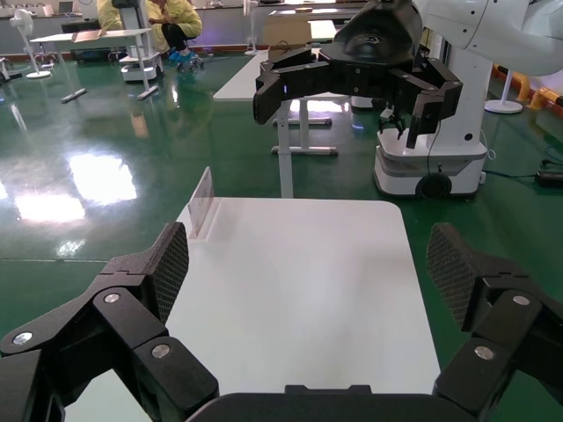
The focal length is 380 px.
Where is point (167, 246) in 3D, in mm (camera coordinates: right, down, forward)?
(-40, 13, 136)

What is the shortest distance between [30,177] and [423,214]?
2294mm

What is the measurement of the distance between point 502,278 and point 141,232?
1991mm

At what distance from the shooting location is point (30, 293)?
1.58 meters

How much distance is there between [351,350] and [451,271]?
0.53 m

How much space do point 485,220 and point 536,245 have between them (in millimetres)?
236

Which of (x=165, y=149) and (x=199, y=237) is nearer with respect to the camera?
(x=199, y=237)

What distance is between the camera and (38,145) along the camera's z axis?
2.72m

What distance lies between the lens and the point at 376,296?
2.383ft

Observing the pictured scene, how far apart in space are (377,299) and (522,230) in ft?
4.52

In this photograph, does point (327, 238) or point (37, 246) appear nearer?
point (327, 238)

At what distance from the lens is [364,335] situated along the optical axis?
2.137 feet

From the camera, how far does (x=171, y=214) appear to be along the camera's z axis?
2088mm

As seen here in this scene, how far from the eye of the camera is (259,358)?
0.61 metres

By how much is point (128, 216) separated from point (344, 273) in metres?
1.59

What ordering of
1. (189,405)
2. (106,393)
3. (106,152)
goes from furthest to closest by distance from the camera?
(106,152), (106,393), (189,405)

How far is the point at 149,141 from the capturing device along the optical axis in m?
2.83

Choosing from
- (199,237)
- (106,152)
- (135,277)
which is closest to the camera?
(135,277)

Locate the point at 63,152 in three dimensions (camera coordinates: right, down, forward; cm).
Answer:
(-150.1, -40.4, 264.5)

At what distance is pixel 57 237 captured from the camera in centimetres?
188.7

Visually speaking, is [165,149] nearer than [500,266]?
No

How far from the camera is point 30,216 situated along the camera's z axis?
2.02 metres

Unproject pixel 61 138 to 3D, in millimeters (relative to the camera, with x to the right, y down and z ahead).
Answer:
(-1620, -534, 2820)
